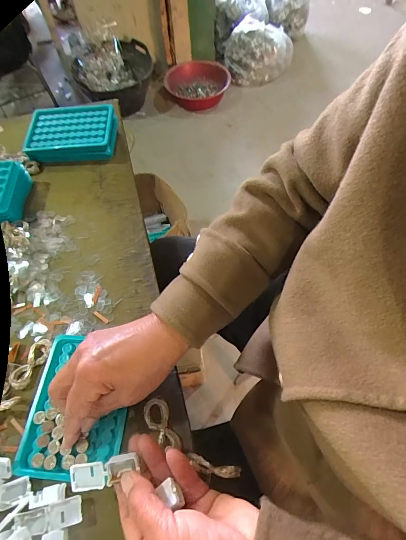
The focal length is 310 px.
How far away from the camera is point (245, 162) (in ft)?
5.032

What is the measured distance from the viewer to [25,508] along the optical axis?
259 millimetres

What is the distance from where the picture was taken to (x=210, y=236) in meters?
0.301

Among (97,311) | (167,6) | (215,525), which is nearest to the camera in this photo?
(215,525)

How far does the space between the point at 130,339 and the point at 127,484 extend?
108 millimetres

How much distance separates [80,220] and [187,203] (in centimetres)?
99.1

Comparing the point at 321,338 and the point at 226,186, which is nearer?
the point at 321,338

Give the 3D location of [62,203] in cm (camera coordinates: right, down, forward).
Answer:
(-20.2, -9.6, 44.1)

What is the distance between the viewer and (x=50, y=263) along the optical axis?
0.390m

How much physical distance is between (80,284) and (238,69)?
179.7 cm

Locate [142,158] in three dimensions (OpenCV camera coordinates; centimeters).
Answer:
(-28.4, -52.6, 145.5)

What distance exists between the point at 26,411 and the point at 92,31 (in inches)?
75.15

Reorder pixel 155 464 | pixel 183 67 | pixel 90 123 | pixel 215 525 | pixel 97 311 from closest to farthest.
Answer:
pixel 215 525, pixel 155 464, pixel 97 311, pixel 90 123, pixel 183 67

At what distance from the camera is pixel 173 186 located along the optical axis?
1.393 meters

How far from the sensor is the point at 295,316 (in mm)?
246

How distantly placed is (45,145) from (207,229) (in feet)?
1.044

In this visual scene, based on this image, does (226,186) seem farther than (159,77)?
No

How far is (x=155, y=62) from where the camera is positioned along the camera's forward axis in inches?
67.98

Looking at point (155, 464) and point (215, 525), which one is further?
point (155, 464)

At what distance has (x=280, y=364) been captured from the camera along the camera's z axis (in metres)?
0.238

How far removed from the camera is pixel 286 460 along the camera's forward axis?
0.375 metres

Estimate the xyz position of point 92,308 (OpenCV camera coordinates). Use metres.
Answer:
(-0.129, 0.045, 0.360)

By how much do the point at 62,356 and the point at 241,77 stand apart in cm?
186.7
